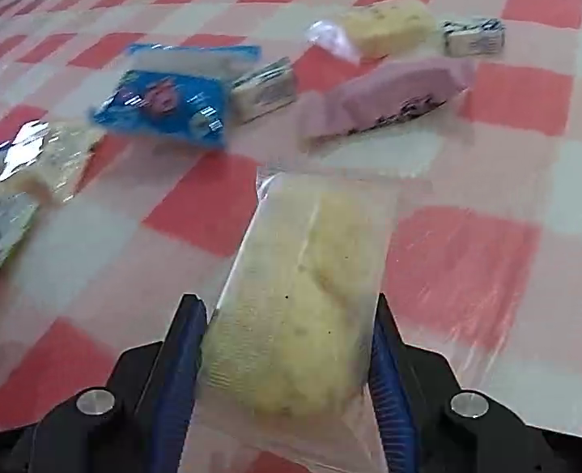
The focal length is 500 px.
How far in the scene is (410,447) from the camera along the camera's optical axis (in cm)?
7.3

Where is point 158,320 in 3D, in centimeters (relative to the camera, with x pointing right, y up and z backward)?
(-5.1, -3.3, -18.8)

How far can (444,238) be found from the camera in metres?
0.183

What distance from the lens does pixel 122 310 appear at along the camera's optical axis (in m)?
0.195

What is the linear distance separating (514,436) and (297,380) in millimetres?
50

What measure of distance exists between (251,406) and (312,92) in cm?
20.0

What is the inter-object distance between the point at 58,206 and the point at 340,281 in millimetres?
195

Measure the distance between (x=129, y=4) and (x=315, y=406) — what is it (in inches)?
19.12

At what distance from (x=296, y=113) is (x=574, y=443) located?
21.7cm

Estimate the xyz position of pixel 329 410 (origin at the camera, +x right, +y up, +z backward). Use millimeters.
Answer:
(9, -38, -105)

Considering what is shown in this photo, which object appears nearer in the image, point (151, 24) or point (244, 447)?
point (244, 447)

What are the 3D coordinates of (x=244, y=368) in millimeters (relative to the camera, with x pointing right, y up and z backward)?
(-10, -30, -110)

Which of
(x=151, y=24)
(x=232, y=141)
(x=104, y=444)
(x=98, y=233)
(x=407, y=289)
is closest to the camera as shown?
(x=104, y=444)

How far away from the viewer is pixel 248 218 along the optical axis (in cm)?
21.4

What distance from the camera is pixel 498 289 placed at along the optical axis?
0.163 m

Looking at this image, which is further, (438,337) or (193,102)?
(193,102)

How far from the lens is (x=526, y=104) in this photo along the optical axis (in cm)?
22.2

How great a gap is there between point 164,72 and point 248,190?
0.082 m

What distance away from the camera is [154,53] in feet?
0.858

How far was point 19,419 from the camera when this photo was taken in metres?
0.168

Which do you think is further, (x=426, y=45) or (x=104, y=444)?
(x=426, y=45)

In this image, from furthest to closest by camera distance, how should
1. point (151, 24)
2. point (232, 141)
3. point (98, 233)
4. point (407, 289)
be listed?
point (151, 24)
point (232, 141)
point (98, 233)
point (407, 289)

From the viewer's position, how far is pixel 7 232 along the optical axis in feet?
0.766
